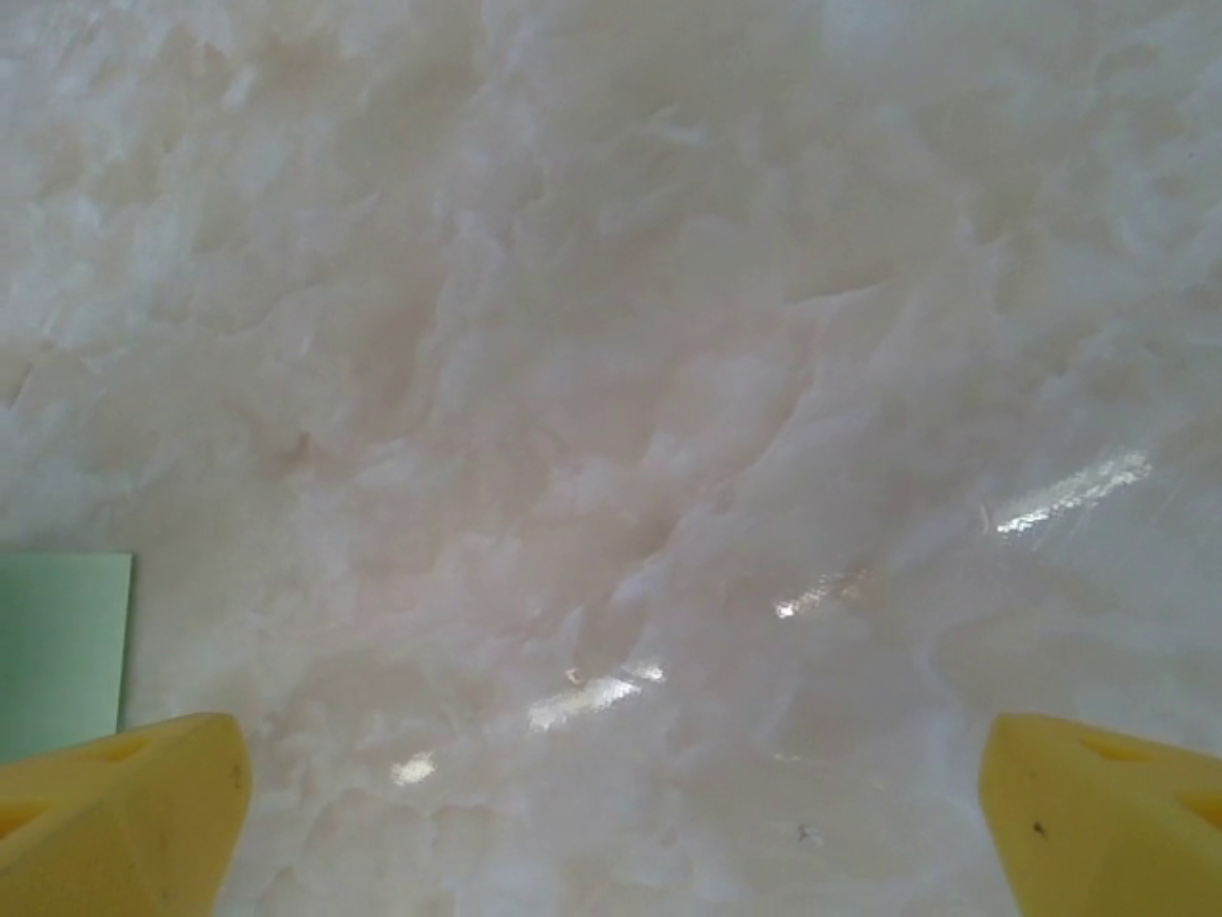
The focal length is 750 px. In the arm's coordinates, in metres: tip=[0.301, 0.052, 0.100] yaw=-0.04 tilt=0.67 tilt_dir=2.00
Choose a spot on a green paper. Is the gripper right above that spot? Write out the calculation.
Green paper: pixel (62, 600)
Where the gripper would land: (744, 663)
Gap right in the picture ≈ -0.232 m
Gap up in the picture ≈ 0.013 m
Picture right, in the arm's axes = (cos(yaw), sin(yaw)) = (cos(-0.04), sin(-0.04)) = (0.999, -0.040)
Picture up, in the arm's axes = (-sin(yaw), cos(yaw)) = (0.040, 0.999)
Move = gap right × picture right + gap up × picture up = -0.232 × (0.999, -0.040) + 0.013 × (0.040, 0.999) = (-0.231, 0.022) m
Target = tip + move = (0.301, 0.052) + (-0.231, 0.022) = (0.070, 0.074) m
Distance to move = √((-0.231)² + 0.022²) = 0.232 m
Lined up (within 0.02 m)? 0.232 ≥ 0.02, so no
